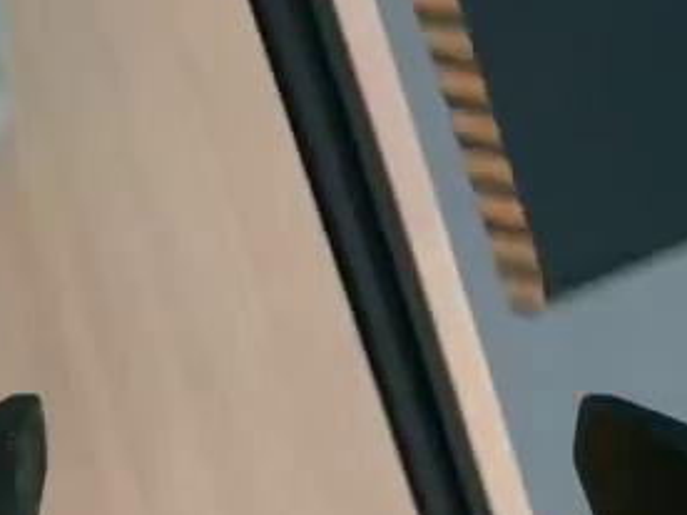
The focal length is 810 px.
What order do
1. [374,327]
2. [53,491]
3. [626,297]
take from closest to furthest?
1. [53,491]
2. [374,327]
3. [626,297]

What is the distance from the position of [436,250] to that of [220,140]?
3.33 inches

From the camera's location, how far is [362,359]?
7.91 inches

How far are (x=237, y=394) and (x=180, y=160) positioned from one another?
0.057 metres

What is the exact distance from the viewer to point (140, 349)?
182 mm

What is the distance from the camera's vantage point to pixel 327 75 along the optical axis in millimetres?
219

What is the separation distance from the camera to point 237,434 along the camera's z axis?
19.0 centimetres

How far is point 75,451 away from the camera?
177mm

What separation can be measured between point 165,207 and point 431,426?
0.100 meters

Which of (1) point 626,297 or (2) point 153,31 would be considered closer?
(2) point 153,31

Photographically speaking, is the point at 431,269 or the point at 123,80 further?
the point at 431,269

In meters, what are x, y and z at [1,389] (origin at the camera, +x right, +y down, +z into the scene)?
(-0.076, 0.029, 0.172)

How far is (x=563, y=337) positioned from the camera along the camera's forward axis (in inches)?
47.07

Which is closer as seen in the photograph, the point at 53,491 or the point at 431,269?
the point at 53,491

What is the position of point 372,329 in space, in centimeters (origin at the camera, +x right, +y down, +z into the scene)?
(0.7, 1.9, 21.6)

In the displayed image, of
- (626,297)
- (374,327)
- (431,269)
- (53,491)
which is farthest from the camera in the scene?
(626,297)

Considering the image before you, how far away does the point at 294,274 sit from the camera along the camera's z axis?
0.195 m

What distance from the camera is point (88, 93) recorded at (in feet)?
0.588

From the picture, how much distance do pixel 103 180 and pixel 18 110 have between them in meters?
0.024

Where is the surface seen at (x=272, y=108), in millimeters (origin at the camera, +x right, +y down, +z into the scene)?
(-17, -36, 194)

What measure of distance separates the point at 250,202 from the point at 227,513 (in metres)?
0.074

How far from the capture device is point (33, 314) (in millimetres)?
174

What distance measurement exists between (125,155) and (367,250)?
70 mm
